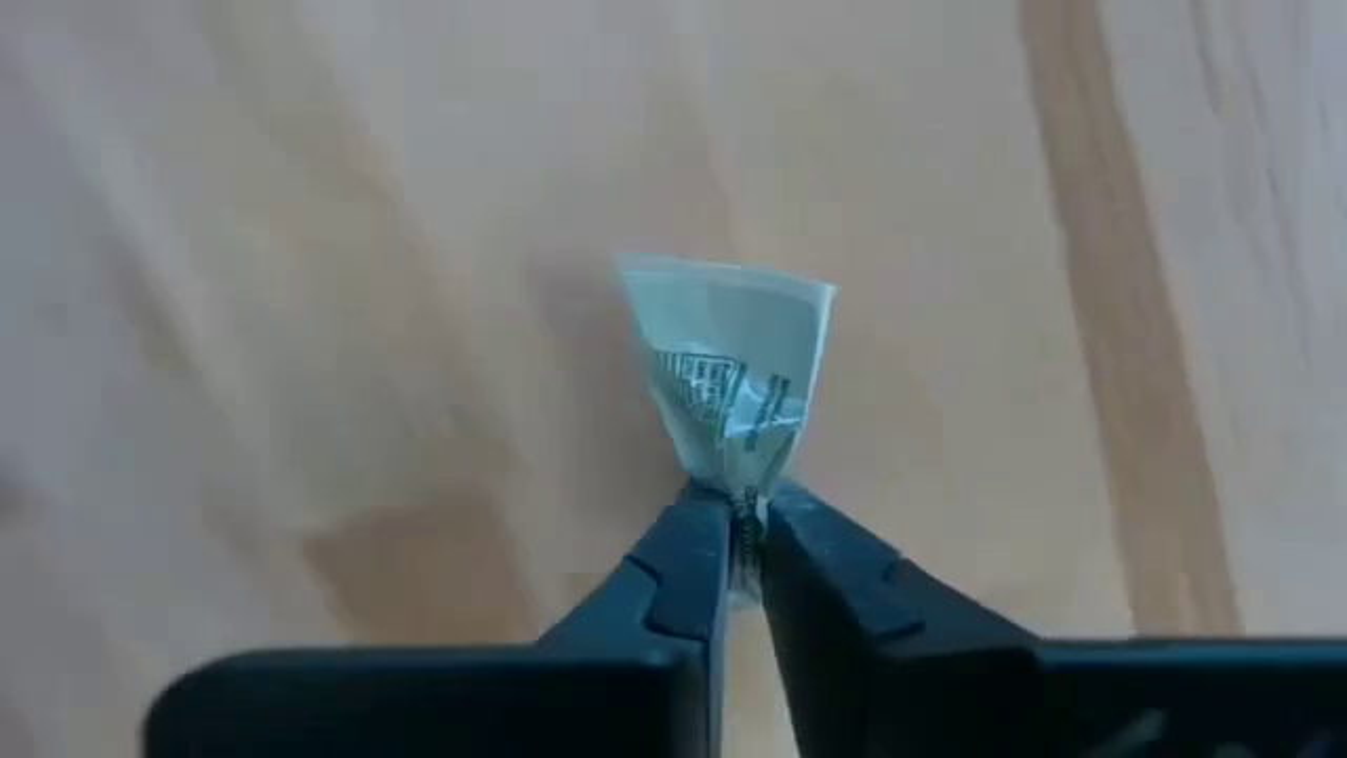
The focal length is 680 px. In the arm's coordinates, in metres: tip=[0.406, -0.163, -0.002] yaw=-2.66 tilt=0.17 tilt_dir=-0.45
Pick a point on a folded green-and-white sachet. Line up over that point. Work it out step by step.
Folded green-and-white sachet: at (725, 390)
Going straight down, the gripper lands at: (745, 488)
Error right in the image ≈ -0.004 m
Error up in the image ≈ 0.019 m
Image right, in the arm's axes = (cos(yaw), sin(yaw)) = (cos(-2.66), sin(-2.66)) = (-0.886, -0.463)
Image up, in the arm's axes = (-sin(yaw), cos(yaw)) = (0.463, -0.886)
Move = error right × image right + error up × image up = -0.004 × (-0.886, -0.463) + 0.019 × (0.463, -0.886) = (0.012, -0.015) m
Target = tip + move = (0.406, -0.163) + (0.012, -0.015) = (0.418, -0.178) m
Distance to move = √(0.012² + (-0.015)²) = 0.019 m
Already lined up (within 0.02 m)? 0.019 < 0.02, so yes
